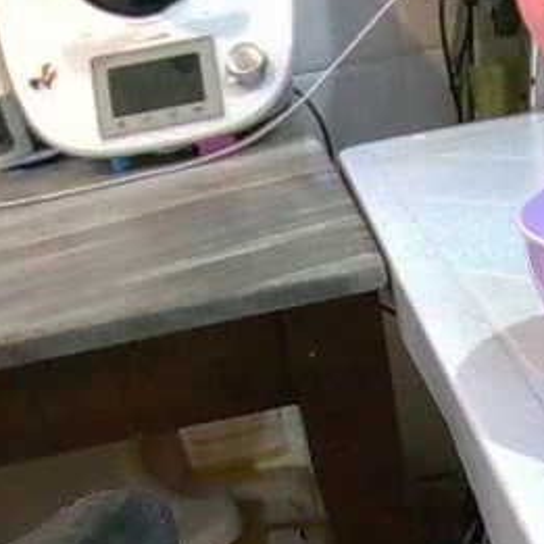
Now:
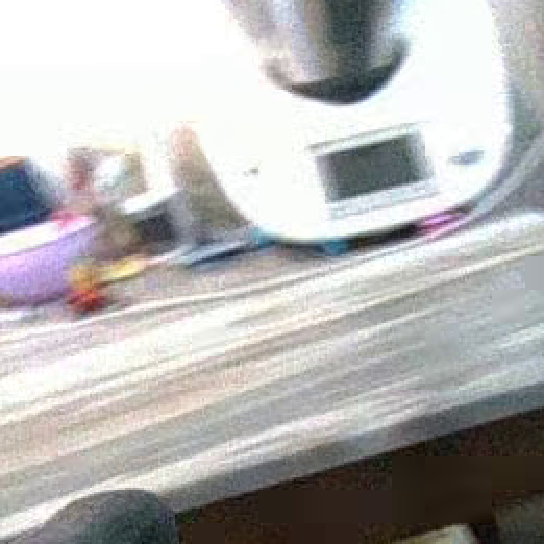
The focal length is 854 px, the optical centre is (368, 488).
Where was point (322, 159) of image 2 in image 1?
[111, 72]
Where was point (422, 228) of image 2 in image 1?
[200, 150]
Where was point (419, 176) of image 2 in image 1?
[201, 97]
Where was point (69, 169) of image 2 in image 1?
out of view
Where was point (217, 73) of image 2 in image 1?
out of view
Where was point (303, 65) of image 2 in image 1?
out of view
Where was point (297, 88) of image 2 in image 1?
out of view
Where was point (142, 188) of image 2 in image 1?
out of view
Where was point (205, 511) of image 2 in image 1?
out of view
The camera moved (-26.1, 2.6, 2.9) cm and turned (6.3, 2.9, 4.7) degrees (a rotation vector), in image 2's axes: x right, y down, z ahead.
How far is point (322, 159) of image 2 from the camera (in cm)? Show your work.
In image 1: (111, 72)
Lens distortion: small
Without the rotation = (111, 72) rotated by (-6.3, -2.9, -4.7) degrees = (47, 200)
Disparity in x = 47 - 322 = -275 px
Pixels from centre = 47 - 368 = -321 px
Depth = (focal length · move right - pixels from centre · move ahead) / disparity = (854 · (-26.1) - (-321) · 2.9) / (-275) = (-22289.4 - (-930.9)) / (-275) = -21358.5 / (-275) = 77.7 cm
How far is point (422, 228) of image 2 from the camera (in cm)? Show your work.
In image 1: (200, 150)
Lens distortion: small
Without the rotation = (200, 150) rotated by (-6.3, -2.9, -4.7) degrees = (139, 267)
Disparity in x = 139 - 422 = -283 px
Pixels from centre = 139 - 368 = -229 px
Depth = (focal length · move right - pixels from centre · move ahead) / disparity = (854 · (-26.1) - (-229) · 2.9) / (-283) = (-22289.4 - (-664.1)) / (-283) = -21625.3 / (-283) = 76.4 cm
